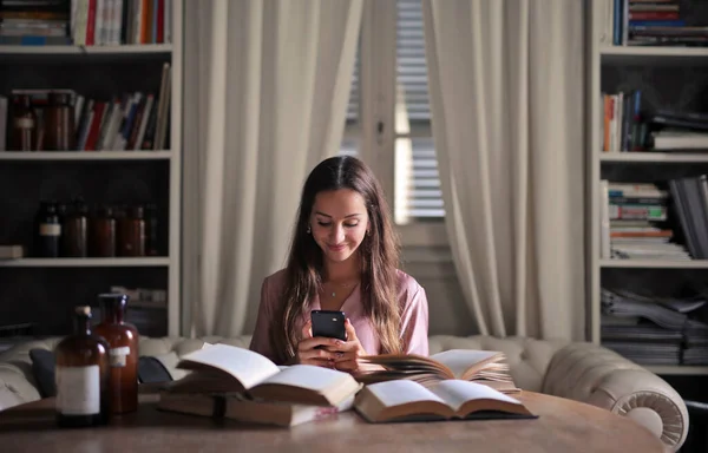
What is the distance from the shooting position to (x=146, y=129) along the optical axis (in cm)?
317

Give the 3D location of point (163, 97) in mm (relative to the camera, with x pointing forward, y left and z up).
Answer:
(3137, 720, 488)

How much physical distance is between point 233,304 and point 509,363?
3.42ft

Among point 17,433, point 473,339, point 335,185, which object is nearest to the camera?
point 17,433

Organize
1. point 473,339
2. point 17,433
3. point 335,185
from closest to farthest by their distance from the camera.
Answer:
1. point 17,433
2. point 335,185
3. point 473,339

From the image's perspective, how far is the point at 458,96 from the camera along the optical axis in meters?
3.21

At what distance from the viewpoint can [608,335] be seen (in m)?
3.13

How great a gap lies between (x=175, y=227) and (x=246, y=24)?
813 millimetres

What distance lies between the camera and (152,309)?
3.23m

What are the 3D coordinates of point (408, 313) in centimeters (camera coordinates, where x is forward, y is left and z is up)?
(229, -15, -24)

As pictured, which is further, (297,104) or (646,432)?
(297,104)

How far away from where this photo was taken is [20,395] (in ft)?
7.68

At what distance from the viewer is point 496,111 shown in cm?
317

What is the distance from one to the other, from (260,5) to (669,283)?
199cm

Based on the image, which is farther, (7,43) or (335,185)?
(7,43)

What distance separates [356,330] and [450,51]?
1419mm

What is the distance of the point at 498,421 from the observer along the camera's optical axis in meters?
1.48

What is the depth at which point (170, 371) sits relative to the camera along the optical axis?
2721 mm

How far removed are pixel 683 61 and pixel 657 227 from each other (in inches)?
26.0

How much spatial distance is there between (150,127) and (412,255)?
1.15 metres

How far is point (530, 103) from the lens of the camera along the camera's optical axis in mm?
3186

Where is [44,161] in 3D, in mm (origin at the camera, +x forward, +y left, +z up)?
(3291, 1228, 260)

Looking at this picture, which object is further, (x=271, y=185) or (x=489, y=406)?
(x=271, y=185)
